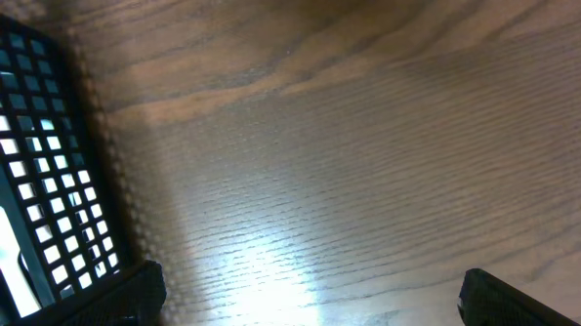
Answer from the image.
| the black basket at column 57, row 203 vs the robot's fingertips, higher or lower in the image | Higher |
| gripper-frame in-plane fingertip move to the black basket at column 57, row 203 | Left by 0.149 m, down by 0.021 m |
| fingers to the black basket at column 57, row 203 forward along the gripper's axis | 0.088 m |
